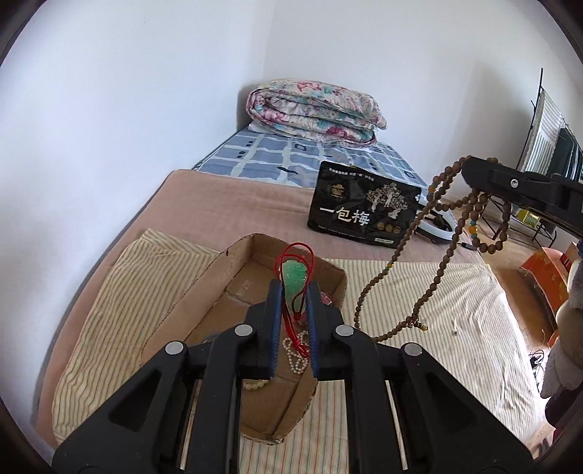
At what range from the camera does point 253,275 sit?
35.6 cm

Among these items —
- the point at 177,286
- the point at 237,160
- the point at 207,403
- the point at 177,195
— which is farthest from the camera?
the point at 237,160

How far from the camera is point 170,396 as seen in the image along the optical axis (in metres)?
0.043

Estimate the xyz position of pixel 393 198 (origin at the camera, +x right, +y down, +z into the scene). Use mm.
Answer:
(216, -68, 445)

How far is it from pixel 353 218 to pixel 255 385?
0.369m

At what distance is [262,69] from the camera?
4.020ft

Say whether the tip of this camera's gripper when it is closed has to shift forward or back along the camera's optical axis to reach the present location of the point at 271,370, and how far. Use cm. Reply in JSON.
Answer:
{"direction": "back", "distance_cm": 6.5}

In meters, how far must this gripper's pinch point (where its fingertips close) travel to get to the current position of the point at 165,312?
0.242

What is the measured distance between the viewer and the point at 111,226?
0.348m

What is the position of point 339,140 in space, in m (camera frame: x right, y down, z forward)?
(0.253, -0.479, 1.119)

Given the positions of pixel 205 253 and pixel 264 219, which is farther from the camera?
pixel 264 219

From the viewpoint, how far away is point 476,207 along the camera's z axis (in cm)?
10.3

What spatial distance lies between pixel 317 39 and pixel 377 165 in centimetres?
101.8

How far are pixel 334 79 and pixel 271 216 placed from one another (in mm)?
1323

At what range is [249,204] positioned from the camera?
20.74 inches

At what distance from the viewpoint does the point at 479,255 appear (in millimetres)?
542

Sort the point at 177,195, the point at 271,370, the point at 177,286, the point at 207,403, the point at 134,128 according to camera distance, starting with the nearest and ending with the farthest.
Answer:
the point at 207,403 → the point at 271,370 → the point at 177,286 → the point at 134,128 → the point at 177,195

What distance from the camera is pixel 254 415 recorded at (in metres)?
0.190

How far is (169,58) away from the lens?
1.176 feet

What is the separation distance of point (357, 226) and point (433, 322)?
257 mm

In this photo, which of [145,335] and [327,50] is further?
[327,50]

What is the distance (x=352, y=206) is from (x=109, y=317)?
495 mm

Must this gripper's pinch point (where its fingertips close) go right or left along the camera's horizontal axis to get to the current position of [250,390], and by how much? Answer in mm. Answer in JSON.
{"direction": "left", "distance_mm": 50}

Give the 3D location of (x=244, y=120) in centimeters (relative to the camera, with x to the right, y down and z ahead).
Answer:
(-28.1, -64.2, 118.2)

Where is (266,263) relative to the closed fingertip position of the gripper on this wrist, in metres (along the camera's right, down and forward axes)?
(-0.042, 0.021, 0.242)

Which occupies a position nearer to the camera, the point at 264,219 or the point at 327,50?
the point at 264,219
